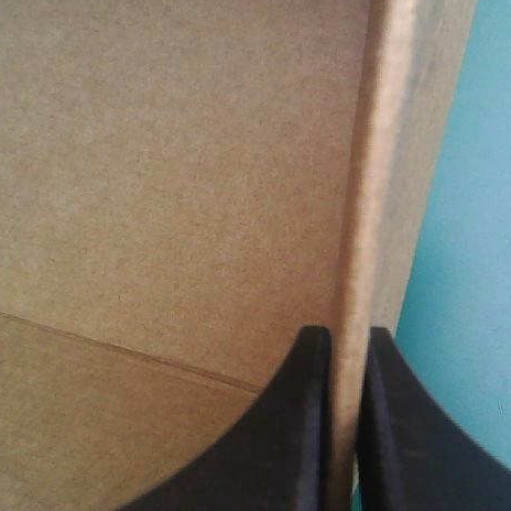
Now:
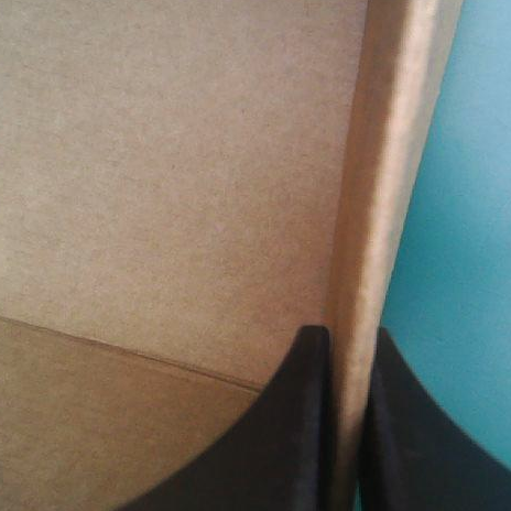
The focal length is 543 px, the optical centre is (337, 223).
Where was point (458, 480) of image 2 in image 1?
on the gripper
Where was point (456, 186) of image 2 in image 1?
[452, 342]
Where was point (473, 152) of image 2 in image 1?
[463, 323]
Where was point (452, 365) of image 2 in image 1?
hidden
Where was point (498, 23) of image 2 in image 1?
[481, 252]
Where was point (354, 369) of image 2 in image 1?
moved
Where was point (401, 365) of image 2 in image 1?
on the gripper
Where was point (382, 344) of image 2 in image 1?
on the gripper
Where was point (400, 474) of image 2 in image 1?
on the gripper
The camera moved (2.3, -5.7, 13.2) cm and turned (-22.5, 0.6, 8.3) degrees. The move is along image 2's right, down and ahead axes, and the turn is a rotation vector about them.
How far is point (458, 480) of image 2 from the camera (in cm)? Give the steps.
In image 1: it moves with the camera, so can't triangulate
Depth by eye ≈ 6.6 cm
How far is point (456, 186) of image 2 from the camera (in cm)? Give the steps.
In image 1: (452, 342)
Lens distortion: small
Corrected for the turn = (452, 342) rotated by (22.5, -0.6, -8.3) degrees = (446, 109)
Disparity in y = 109 − 186 = -77 px
Pixels from centre = 109 − 223 = -114 px
Depth = (focal length × move down − pixels from centre × move ahead) ÷ disparity = (543 × (-5.7) − (-114) × 13.2) ÷ (-77) = (-3095.1 − (-1504.8)) ÷ (-77) = -1590.3 ÷ (-77) = 20.7 cm
